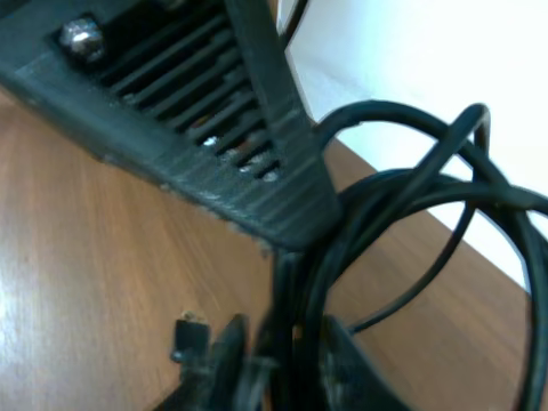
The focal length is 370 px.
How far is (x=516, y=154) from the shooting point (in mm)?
490

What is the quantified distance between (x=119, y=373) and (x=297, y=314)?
34.0cm

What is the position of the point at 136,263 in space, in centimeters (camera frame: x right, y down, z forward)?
(-17.7, 7.4, 48.3)

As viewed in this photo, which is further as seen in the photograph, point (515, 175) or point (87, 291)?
point (515, 175)

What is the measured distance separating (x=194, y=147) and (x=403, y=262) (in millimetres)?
510

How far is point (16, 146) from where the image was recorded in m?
0.68

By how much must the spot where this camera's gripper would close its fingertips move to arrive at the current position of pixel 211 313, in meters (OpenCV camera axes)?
(-0.074, 0.090, 0.336)

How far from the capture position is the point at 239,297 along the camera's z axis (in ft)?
1.49

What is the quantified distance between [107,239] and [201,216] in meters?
0.13

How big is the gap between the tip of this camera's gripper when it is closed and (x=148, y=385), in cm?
32.0

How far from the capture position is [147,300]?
1.431ft

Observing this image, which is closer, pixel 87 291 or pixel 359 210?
pixel 359 210

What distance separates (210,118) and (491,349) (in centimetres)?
47.5

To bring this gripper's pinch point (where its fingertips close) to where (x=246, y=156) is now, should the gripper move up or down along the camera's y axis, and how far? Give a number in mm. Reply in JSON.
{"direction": "up", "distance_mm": 45}

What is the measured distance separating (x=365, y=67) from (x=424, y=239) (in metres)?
0.36

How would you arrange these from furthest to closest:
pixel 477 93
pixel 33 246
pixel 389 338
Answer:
pixel 477 93 → pixel 33 246 → pixel 389 338

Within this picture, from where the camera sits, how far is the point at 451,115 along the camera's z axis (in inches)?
22.45

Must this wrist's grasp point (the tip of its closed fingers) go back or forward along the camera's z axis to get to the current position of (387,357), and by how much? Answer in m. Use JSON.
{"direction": "forward", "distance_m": 0.310}

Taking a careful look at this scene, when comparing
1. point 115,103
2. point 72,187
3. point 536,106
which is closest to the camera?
point 115,103

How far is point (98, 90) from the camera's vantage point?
0.246 ft

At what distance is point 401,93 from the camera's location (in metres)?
0.66

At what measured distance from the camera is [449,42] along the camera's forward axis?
552 mm

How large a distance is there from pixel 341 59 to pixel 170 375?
2.230ft

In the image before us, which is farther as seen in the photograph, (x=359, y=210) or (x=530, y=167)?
(x=530, y=167)

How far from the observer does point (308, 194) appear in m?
0.08

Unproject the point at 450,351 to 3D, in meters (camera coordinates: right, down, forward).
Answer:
(0.203, 0.168, 0.420)

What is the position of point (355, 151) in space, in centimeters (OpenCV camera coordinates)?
(17.7, -11.7, 79.6)
